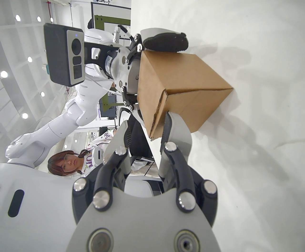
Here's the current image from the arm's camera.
### The boxy brown cardboard carton located at <183, 73> and the point at <259, 189>: distance? No need to be exact.
around 135 mm

### Length of the straight line joining the point at <183, 145> and the point at <65, 193>? No need to be exact.
around 461 mm

### depth of the boxy brown cardboard carton located at <183, 73>
No need to be exact.
around 117 mm

### How far does the camera sit from the point at <216, 32>? No need to be exact.
around 124 mm

### please estimate depth for the point at <170, 151>
No need to be exact.
around 77 mm

### Please compute the straight-line distance between the point at <216, 32> and the point at <170, 151>. No need to be exact.
around 145 mm

